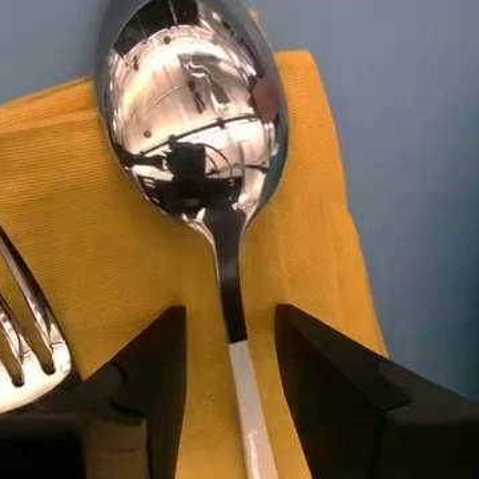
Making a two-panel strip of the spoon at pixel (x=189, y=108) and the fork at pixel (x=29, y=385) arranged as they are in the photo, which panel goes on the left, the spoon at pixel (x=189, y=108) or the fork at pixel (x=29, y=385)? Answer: The fork.
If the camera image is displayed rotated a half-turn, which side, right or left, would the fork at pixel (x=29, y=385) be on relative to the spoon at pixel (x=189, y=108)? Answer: Right.
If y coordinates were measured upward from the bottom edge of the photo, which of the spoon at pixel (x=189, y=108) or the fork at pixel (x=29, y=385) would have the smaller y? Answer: The fork.
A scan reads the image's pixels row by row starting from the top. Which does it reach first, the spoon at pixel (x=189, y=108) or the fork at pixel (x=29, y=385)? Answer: The spoon.
